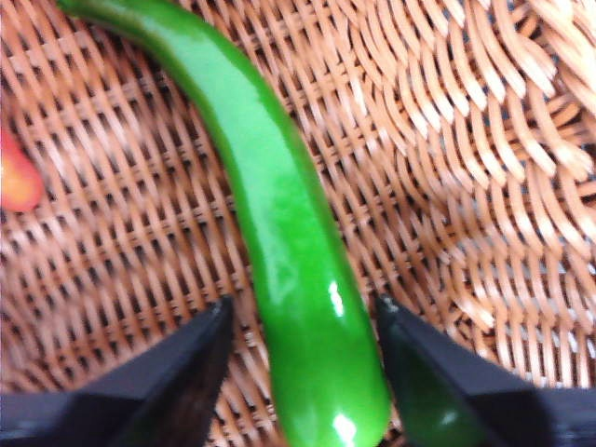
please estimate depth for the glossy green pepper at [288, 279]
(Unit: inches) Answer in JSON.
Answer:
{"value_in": 4.3}
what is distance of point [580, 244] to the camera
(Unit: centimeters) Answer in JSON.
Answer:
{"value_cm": 10.3}
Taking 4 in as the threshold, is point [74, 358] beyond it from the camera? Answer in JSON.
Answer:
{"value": true}
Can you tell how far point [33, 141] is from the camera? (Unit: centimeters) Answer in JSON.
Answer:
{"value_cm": 13.5}
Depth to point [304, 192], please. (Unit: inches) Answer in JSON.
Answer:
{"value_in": 4.3}
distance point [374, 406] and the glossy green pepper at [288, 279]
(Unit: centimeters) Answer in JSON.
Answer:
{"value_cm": 3.9}
